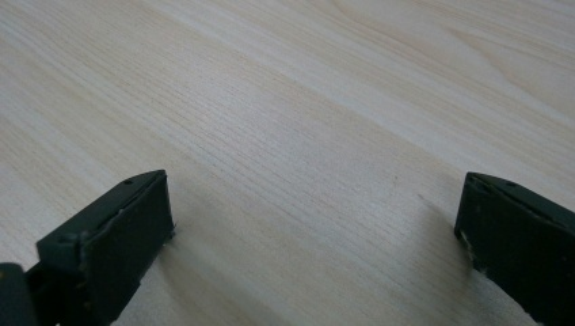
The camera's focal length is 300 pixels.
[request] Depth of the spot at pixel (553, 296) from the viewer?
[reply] Somewhere near 6 cm.
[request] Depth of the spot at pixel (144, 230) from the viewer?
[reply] Somewhere near 7 cm.
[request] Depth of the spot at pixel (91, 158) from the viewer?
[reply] Somewhere near 11 cm.
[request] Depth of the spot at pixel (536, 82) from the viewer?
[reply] Somewhere near 13 cm.
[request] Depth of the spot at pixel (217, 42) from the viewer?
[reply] Somewhere near 14 cm.
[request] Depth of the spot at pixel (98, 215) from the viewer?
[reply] Somewhere near 6 cm.
